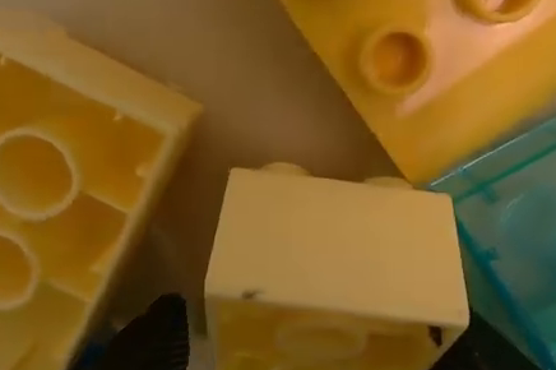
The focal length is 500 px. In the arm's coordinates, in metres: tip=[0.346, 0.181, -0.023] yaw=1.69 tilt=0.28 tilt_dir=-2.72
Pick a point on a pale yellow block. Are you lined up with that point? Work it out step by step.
Pale yellow block: at (336, 253)
Where the gripper would land: (304, 316)
Offset right in the picture ≈ 0.007 m
Offset up in the picture ≈ 0.024 m
Picture right, in the arm's axes = (cos(yaw), sin(yaw)) = (cos(1.69), sin(1.69)) = (-0.119, 0.993)
Picture up, in the arm's axes = (-sin(yaw), cos(yaw)) = (-0.993, -0.119)
Move = offset right × picture right + offset up × picture up = 0.007 × (-0.119, 0.993) + 0.024 × (-0.993, -0.119) = (-0.025, 0.004) m
New position = tip + move = (0.346, 0.181) + (-0.025, 0.004) = (0.321, 0.185) m
Length of the move = √((-0.025)² + 0.004²) = 0.025 m
Lined up (within 0.02 m)? 0.025 ≥ 0.02, so no
